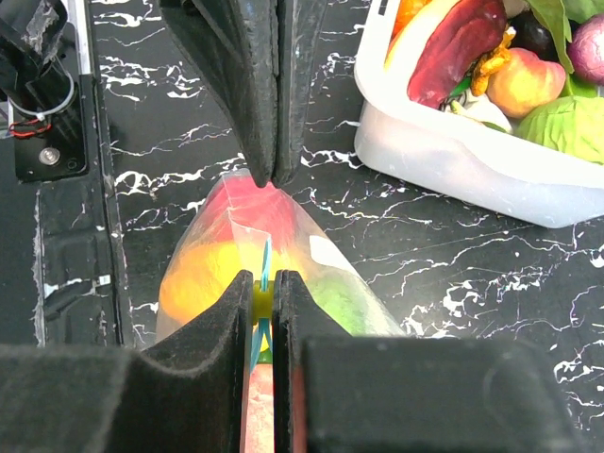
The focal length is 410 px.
Question: The spot at pixel x=158, y=108 is how far from the camera, in meters?
Answer: ~0.456 metres

Question: I'd like the distance from the camera to the spot at pixel x=545, y=44. Use meters.
Answer: ~0.479 metres

Question: I want to know how far the spot at pixel x=430, y=256 is from the camera. Use meters.
Answer: ~0.445 metres

Question: Estimate how far the spot at pixel x=122, y=25 lies from the spot at pixel x=502, y=175 in the physical scene. Use meters.
Answer: ~0.459 metres

Question: Pick the farther one: the spot at pixel x=502, y=175 or the spot at pixel x=542, y=243.
Answer: the spot at pixel x=542, y=243

Question: How much distance separates the camera from the spot at pixel x=122, y=25, in meters?
Answer: ~0.486 metres

Question: Range to the spot at pixel x=337, y=192, in meters?
Answer: ~0.453 metres

Question: Estimate the true distance between the spot at pixel x=430, y=256 and the spot at pixel x=542, y=243. Use meters.
Answer: ~0.136 metres

